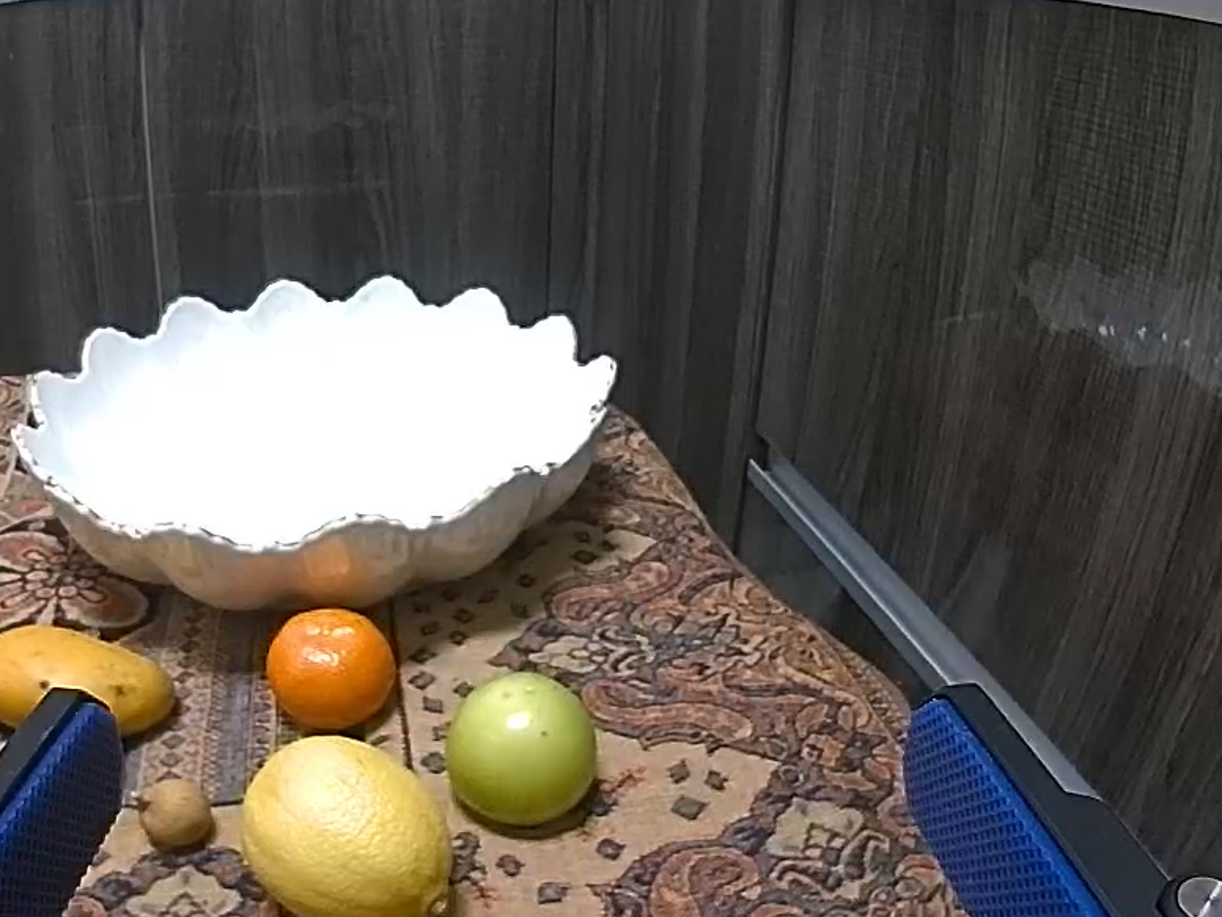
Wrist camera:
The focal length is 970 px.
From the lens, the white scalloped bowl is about 51.7 cm away.
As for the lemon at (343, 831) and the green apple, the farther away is the green apple.
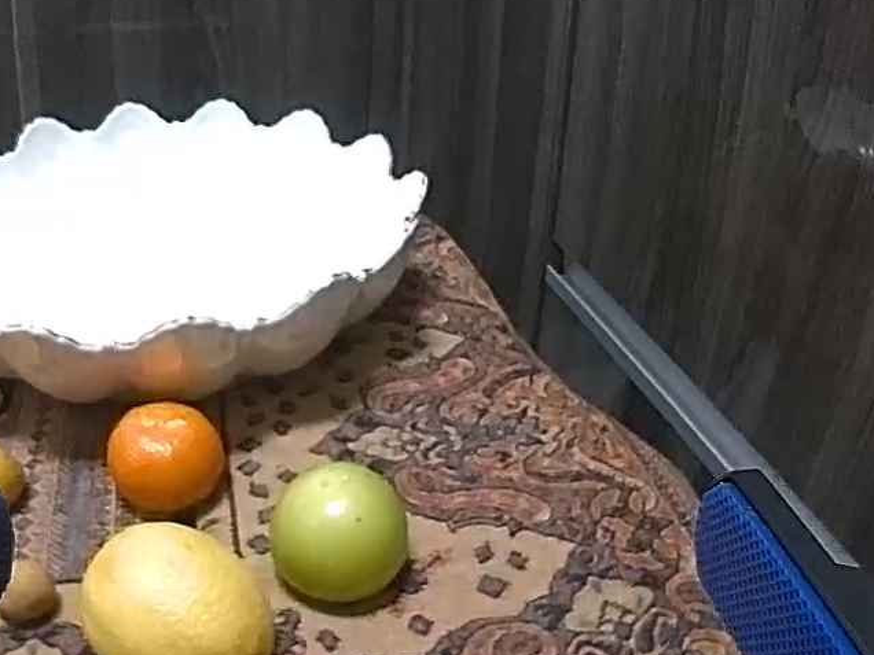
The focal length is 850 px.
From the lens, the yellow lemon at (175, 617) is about 21.6 cm away.
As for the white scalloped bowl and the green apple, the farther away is the white scalloped bowl.
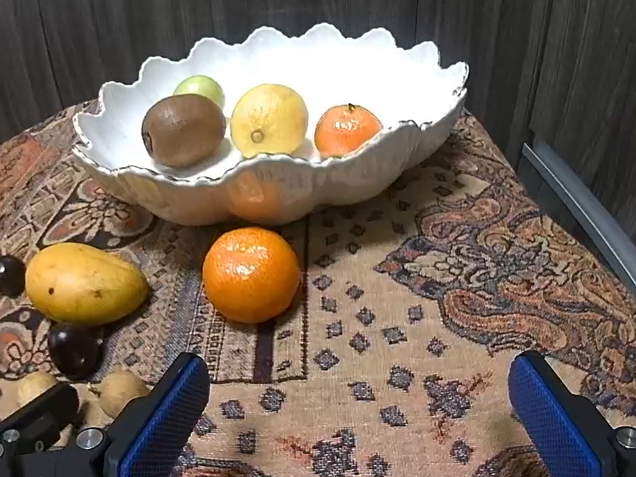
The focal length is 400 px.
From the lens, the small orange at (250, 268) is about 16.2 cm away.
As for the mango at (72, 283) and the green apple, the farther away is the green apple.
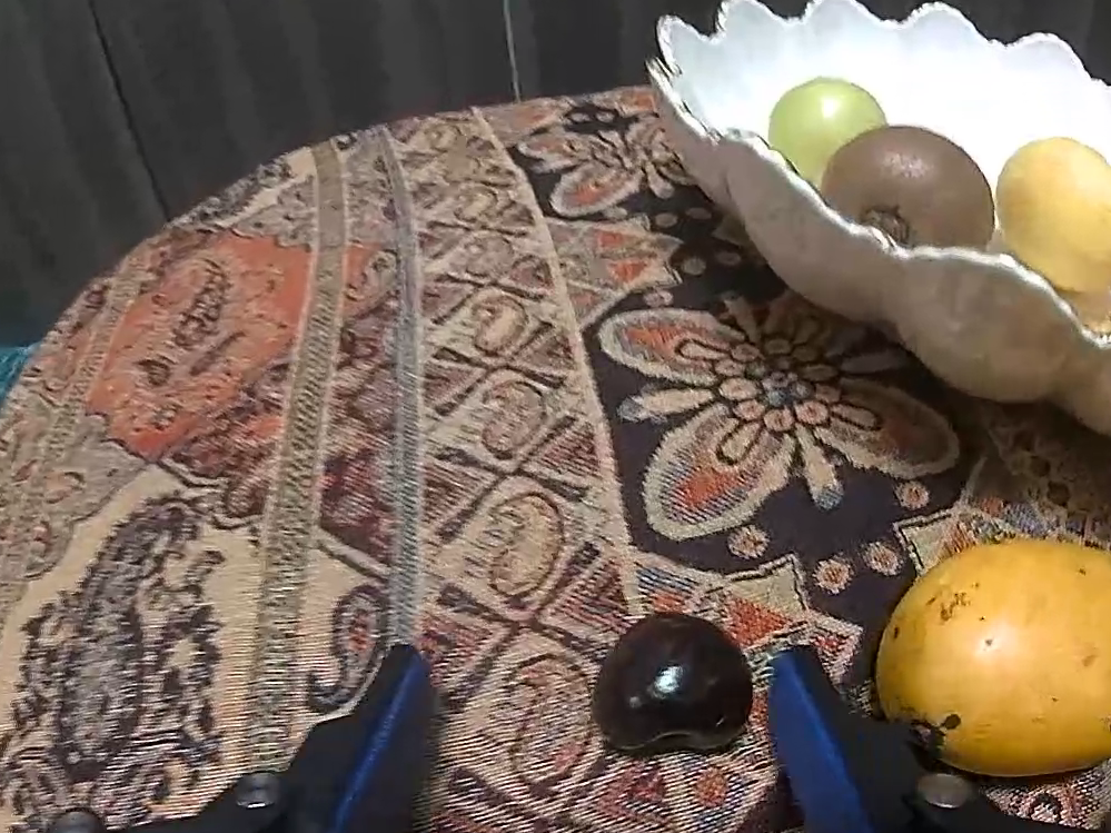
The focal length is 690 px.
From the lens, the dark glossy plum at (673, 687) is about 11.2 cm away.
